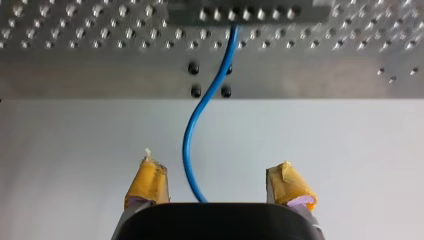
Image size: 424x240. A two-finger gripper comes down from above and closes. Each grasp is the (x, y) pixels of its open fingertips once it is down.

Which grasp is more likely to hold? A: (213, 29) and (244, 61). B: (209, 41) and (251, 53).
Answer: B

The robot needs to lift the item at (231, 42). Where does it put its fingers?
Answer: [[213, 42], [247, 52]]

